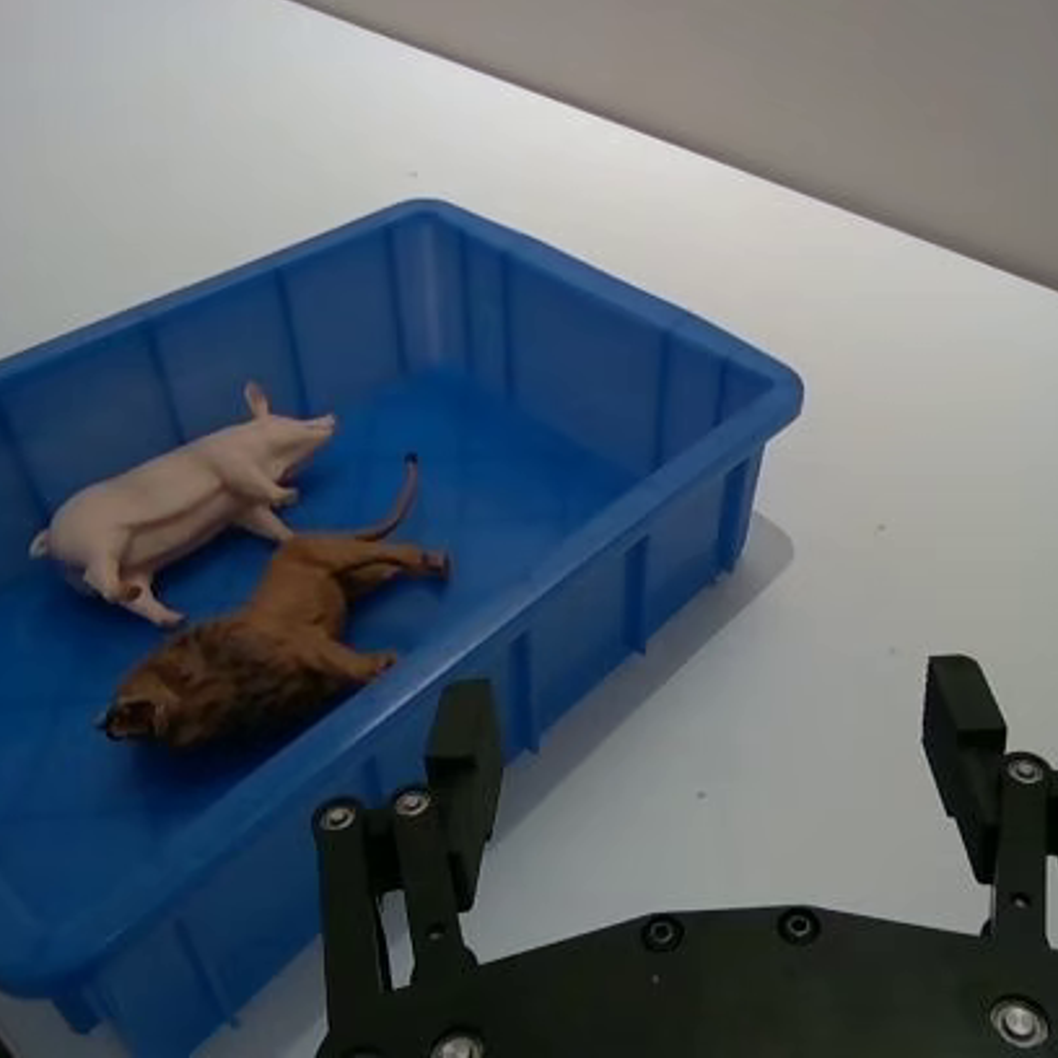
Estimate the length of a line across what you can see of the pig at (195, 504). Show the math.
Actual span ~ 8.7 cm
Edges: (83, 591), (309, 417)
Apparent span = sqrt((309 - 83)**2 + (591 - 417)**2) = 285 px
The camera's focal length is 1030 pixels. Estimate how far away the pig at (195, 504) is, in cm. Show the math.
Distance = focal length * actual span / apparent span = 1030 * 8.7 / 285 = 31.4 cm
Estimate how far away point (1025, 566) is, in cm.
36.1
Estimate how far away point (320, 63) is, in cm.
66.8
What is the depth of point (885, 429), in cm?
41.7
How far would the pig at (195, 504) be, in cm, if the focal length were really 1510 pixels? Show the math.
Distance = focal length * actual span / apparent span = 1510 * 8.7 / 285 = 46.1 cm
